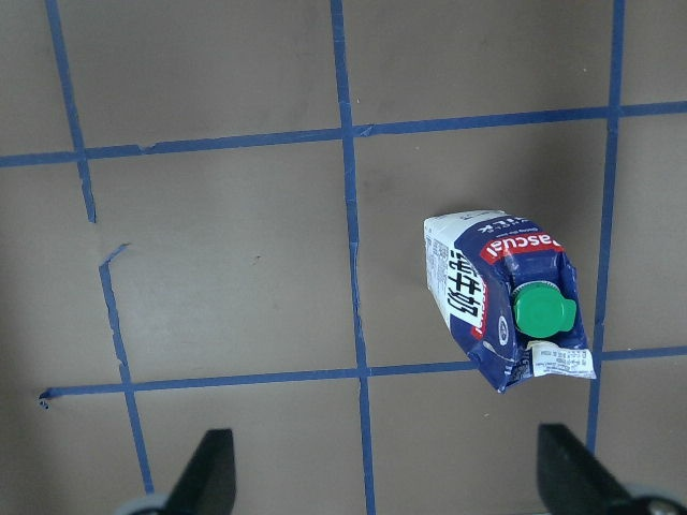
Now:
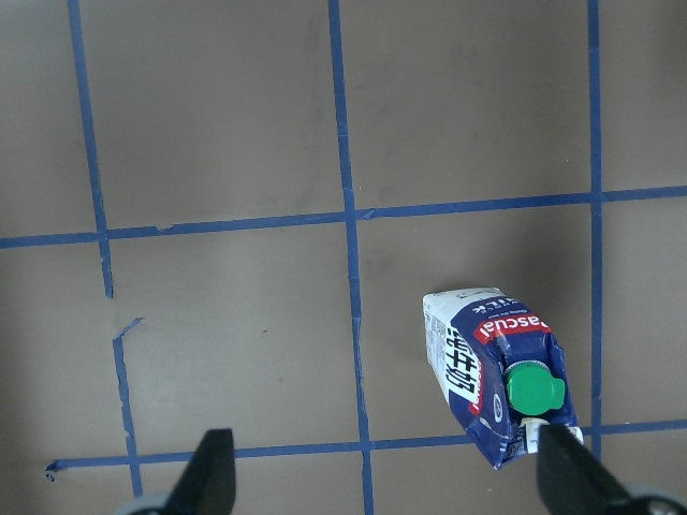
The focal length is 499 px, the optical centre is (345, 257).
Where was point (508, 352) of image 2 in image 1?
[516, 272]
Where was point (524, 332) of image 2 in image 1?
[534, 251]
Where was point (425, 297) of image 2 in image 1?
[426, 221]
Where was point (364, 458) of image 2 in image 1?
[361, 384]
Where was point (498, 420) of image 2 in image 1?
[503, 343]
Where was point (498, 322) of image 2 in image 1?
[507, 241]
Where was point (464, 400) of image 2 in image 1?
[466, 324]
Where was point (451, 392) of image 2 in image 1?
[452, 316]
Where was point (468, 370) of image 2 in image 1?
[472, 293]
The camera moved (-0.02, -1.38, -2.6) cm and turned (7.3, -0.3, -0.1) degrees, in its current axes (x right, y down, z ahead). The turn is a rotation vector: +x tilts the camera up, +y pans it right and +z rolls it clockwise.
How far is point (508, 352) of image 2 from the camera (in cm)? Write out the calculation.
Same point in image 1: (516, 272)
Lens distortion: small
With the camera's turn undone = (516, 272) rotated by (-7.3, 0.3, 0.1) degrees = (521, 337)
Shift in y = 337 − 352 = -15 px
Pixels from centre = 337 − 257 = 80 px
Depth = (focal length × move down − pixels from centre × move ahead) ÷ shift = (499 × (-1.38) − 80 × (-2.6)) ÷ (-15) = (-688.62 − (-208)) ÷ (-15) = -480.62 ÷ (-15) = 32.0 cm
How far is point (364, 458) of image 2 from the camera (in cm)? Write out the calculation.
Same point in image 1: (361, 384)
Lens distortion: small
With the camera's turn undone = (361, 384) rotated by (-7.3, 0.3, 0.1) degrees = (364, 454)
Shift in y = 454 − 458 = -4 px, too small to triangulate
Depth ≈ 52.1 cm
